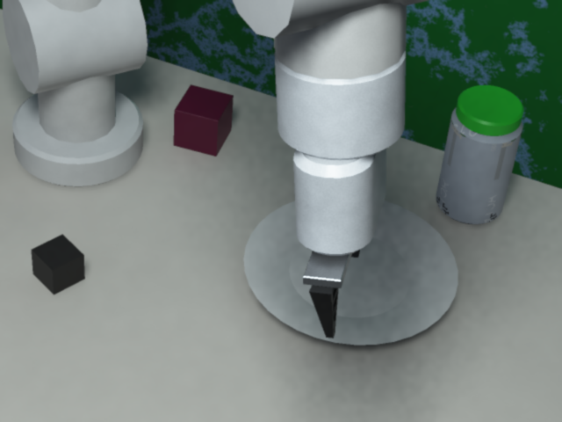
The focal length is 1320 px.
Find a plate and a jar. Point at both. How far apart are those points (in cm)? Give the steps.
Plate: pixel (375, 282), depth ≈ 116.8 cm
Jar: pixel (479, 154), depth ≈ 117.8 cm
Difference across the image ≈ 14.8 cm
Depth difference = 117.8 − 116.8 = 1.0 cm
Distance = √(difference across the image² + depth difference²) = √(14.8² + 1.0²) = 14.8 cm
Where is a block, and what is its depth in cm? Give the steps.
Location: (203, 120)
Opposite edges: (195, 150), (210, 89)
Span in the image = √((210 − 195)² + (150 − 89)²) = 63 px
Physical span ≈ 6.1 cm
Depth = focal length × physical span / span in the image = 1320 × 6.1 / 63 = 127.8 cm
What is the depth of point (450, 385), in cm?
109.1
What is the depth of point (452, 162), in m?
1.202
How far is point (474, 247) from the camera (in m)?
1.218
